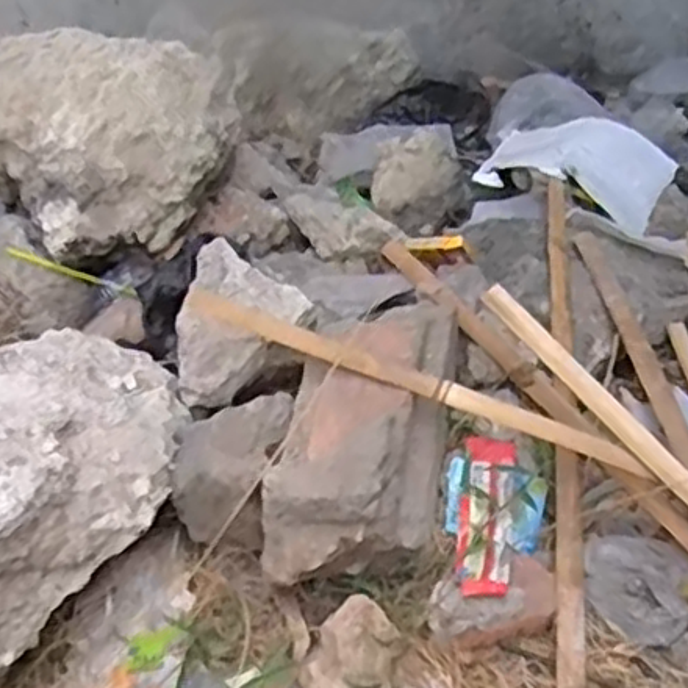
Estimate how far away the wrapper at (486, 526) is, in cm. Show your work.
Edge pixels: (490, 437), (480, 596)
Real size ≈ 16.7 cm
Size in pixels = √((490 − 480)² + (596 − 437)²) = 159 px
Focal length ≈ 930 px
Distance from the camera = focal length × real size ÷ size in pixels = 930 × 16.7 ÷ 159 = 97.7 cm
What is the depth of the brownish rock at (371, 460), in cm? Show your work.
Edge pixels: (386, 311), (353, 572)
Real size ≈ 27.2 cm
Size in pixels = √((386 − 353)² + (572 − 311)²) = 263 px
Distance from the camera = focal length × real size ÷ size in pixels = 930 × 27.2 ÷ 263 = 96.2 cm
